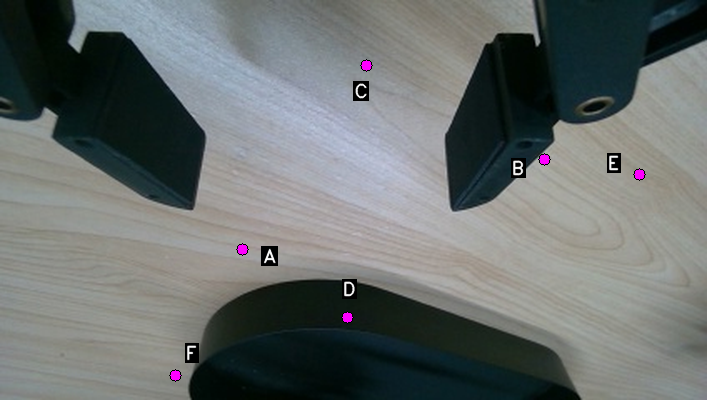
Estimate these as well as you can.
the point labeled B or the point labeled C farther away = The point labeled B.
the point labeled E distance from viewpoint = 16.4 cm.
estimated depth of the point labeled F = 26.3 cm.
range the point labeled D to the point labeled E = 15.3 cm.
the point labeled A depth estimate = 18.1 cm.
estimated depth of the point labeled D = 18.4 cm.
